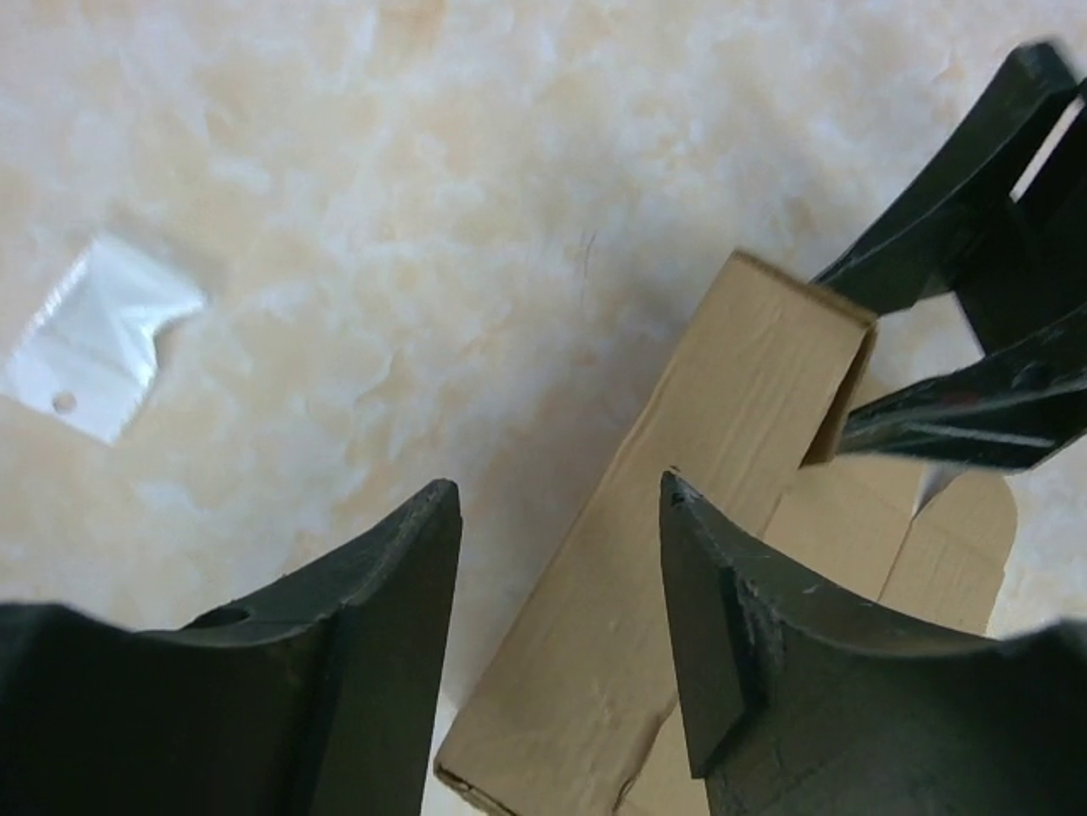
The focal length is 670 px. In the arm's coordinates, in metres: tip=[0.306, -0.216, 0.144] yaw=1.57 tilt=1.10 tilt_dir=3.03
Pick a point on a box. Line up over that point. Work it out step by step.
Box: at (568, 730)
Where the gripper would land: (494, 524)
Offset right in the picture ≈ 0.011 m
Offset up in the picture ≈ -0.059 m
Picture right, in the arm's axes = (cos(yaw), sin(yaw)) = (cos(1.57), sin(1.57)) = (0.001, 1.000)
Picture up, in the arm's axes = (-sin(yaw), cos(yaw)) = (-1.000, 0.001)
Move = offset right * picture right + offset up * picture up = 0.011 * (0.001, 1.000) + (-0.059) * (-1.000, 0.001) = (0.059, 0.011) m
Goal = tip + move = (0.306, -0.216) + (0.059, 0.011) = (0.365, -0.205) m
Distance to move = sqrt(0.059^2 + 0.011^2) = 0.060 m
Lined up to begin with (within 0.02 m)? 0.060 >= 0.02, so no
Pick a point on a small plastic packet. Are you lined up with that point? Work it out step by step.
Small plastic packet: at (80, 366)
Where the gripper would land: (494, 524)
Offset right in the picture ≈ -0.160 m
Offset up in the picture ≈ 0.057 m
Picture right, in the arm's axes = (cos(yaw), sin(yaw)) = (cos(1.57), sin(1.57)) = (0.001, 1.000)
Picture up, in the arm's axes = (-sin(yaw), cos(yaw)) = (-1.000, 0.001)
Move = offset right * picture right + offset up * picture up = -0.160 * (0.001, 1.000) + 0.057 * (-1.000, 0.001) = (-0.057, -0.160) m
Goal = tip + move = (0.306, -0.216) + (-0.057, -0.160) = (0.249, -0.376) m
Distance to move = sqrt((-0.057)^2 + (-0.160)^2) = 0.170 m
Lined up (within 0.02 m)? 0.170 >= 0.02, so no
